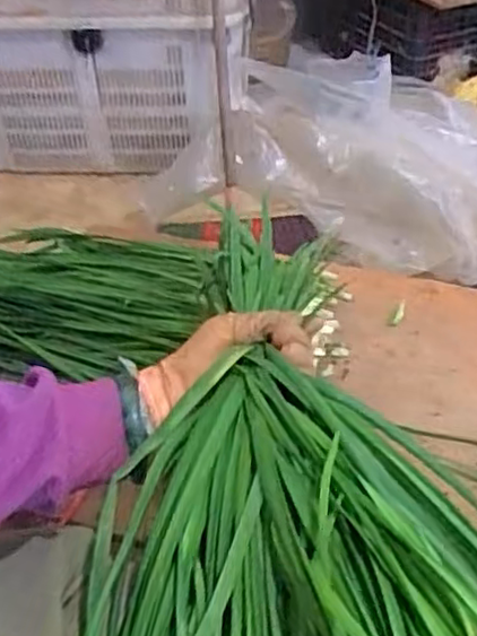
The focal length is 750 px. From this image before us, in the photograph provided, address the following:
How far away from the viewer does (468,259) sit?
4.040 ft

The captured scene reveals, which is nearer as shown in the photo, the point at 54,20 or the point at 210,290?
the point at 210,290

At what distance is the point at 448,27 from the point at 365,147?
0.884 metres

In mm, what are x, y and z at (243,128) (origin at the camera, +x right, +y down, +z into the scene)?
(10, -326, 1290)

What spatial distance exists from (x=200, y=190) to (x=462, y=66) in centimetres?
93.9

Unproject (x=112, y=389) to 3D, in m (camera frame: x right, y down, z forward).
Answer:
(-0.075, 0.043, 0.448)

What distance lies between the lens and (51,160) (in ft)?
5.289

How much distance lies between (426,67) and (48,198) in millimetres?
978

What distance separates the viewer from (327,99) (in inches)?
50.11

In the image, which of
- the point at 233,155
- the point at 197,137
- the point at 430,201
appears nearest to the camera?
the point at 430,201

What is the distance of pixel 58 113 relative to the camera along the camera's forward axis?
1.525 meters

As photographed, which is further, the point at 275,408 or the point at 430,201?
the point at 430,201

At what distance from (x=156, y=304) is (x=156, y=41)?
2.932ft

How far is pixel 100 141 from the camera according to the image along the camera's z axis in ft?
5.166

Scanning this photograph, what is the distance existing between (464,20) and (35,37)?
3.542ft

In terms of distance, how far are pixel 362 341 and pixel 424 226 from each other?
552 mm

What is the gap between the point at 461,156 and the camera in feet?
3.974

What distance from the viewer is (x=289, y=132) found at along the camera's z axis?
1.266m

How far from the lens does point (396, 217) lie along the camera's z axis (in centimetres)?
124.1

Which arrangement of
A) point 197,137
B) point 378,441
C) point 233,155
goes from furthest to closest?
point 197,137 > point 233,155 > point 378,441

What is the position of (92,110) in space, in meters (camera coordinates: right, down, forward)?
(-0.292, -0.416, 1.524)

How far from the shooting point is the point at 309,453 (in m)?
0.388

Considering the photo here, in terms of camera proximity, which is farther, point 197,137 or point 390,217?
point 197,137
